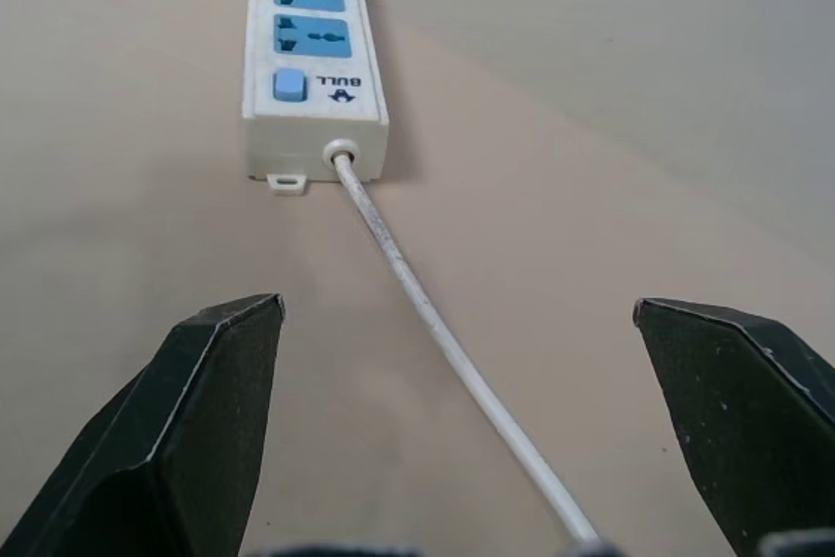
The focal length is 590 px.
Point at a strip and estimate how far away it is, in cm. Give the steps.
Location: (311, 40)
Edges: (244, 55), (374, 55)
Apparent size = 374 - 244 = 130 px
Real size ≈ 5.4 cm
Depth = focal length · real size / apparent size = 590 · 5.4 / 130 = 24.5 cm
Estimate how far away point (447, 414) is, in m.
0.185
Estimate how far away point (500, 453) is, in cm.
18.0
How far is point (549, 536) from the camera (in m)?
0.165
